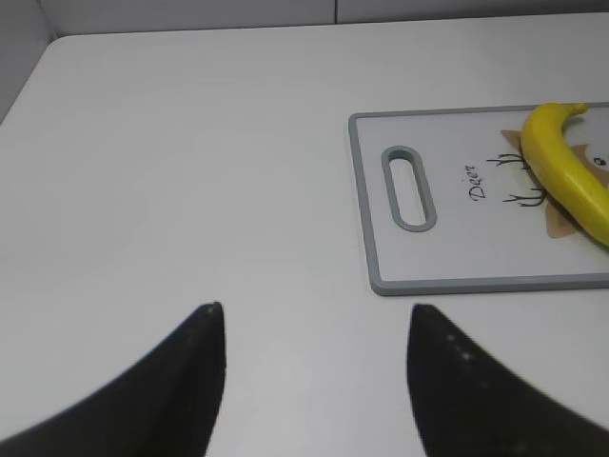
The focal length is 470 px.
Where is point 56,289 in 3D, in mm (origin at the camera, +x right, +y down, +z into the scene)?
(-208, 62, 391)

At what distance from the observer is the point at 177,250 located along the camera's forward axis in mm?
413

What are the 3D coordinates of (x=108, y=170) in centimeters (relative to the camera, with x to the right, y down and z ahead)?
(-20.4, -4.5, 48.0)

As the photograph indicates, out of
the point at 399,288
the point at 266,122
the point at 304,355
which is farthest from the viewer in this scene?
the point at 266,122

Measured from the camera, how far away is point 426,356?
103 millimetres

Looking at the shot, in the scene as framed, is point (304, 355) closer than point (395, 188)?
Yes

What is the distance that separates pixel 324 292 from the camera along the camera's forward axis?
1.255 ft

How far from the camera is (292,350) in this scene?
0.352 meters

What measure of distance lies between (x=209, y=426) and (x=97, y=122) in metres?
0.499

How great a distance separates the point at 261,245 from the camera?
41.5 cm

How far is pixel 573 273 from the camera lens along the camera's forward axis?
0.384 metres

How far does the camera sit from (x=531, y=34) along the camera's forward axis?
0.628 meters

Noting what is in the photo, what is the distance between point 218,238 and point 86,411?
35.3cm

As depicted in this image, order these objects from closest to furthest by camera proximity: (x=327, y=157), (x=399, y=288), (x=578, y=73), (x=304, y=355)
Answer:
(x=304, y=355), (x=399, y=288), (x=327, y=157), (x=578, y=73)

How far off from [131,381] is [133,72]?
0.582m

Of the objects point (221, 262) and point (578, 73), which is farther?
point (578, 73)

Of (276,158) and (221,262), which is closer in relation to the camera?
(221,262)

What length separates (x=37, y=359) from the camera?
352mm

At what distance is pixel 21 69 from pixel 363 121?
1.394 ft

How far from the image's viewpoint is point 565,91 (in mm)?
546

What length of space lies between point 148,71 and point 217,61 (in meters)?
0.086

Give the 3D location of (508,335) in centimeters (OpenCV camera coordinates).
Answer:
(15.3, 9.2, 35.8)

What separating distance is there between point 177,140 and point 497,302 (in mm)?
355
